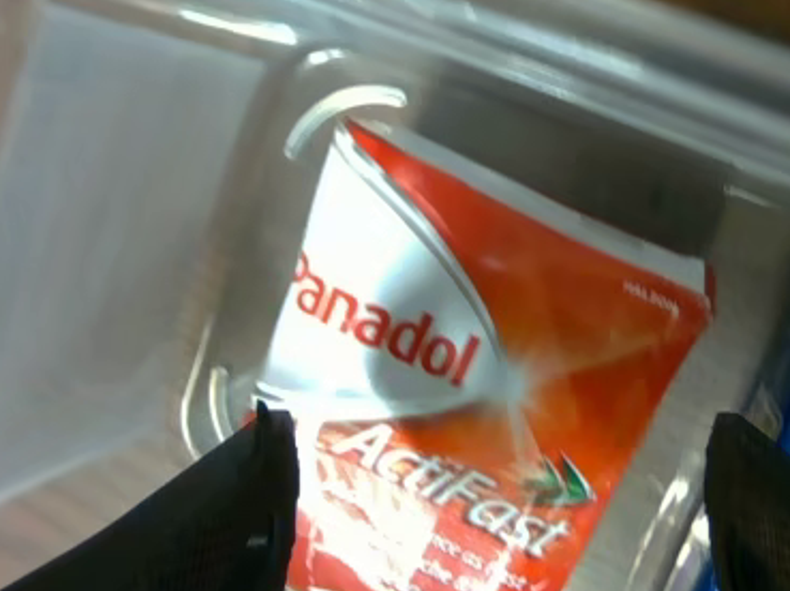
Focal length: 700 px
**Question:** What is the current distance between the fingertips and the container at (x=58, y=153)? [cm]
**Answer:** 8.8

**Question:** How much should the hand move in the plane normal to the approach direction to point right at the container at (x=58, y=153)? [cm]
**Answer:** left by 7.3, up by 3.3

